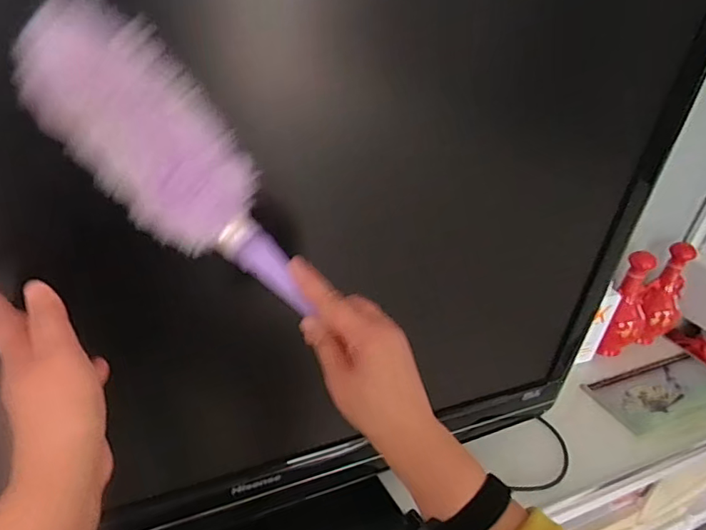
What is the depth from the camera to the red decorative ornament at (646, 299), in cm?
109.6
